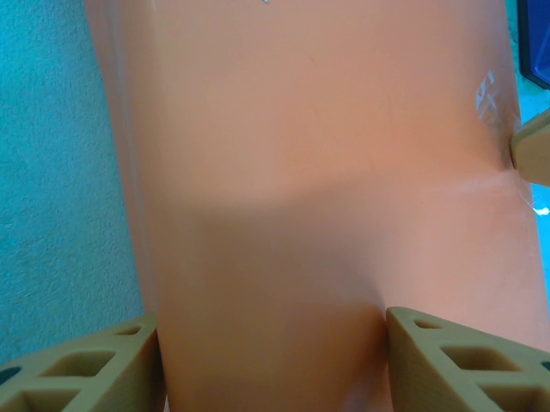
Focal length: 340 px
The depth of the spot at pixel <346, 190> is 9 centimeters.
Taking depth into account, the spot at pixel <346, 190> and the spot at pixel <186, 350> are 5 centimeters apart.
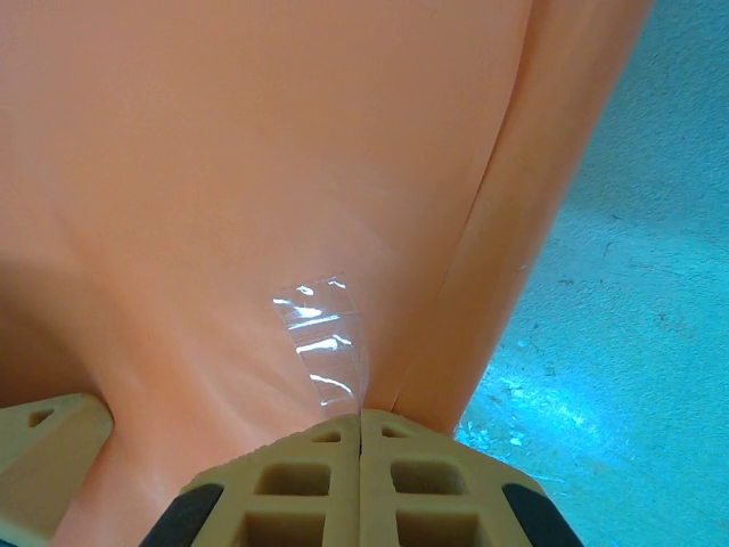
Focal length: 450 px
The depth of the spot at pixel <304, 378> is 11 centimeters.
Taking depth into account, the spot at pixel <452, 218> and the spot at pixel <379, 433> are 5 centimeters apart.
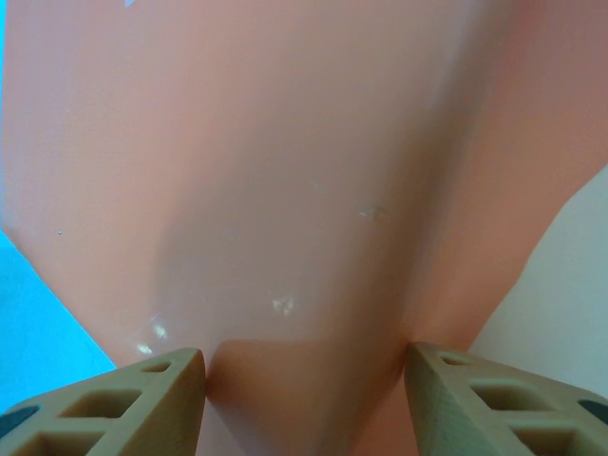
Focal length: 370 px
The depth of the spot at pixel <441, 351> is 8 centimeters.
Taking depth into account, the spot at pixel <290, 441> and the spot at pixel <406, 249> are 5 centimeters apart.
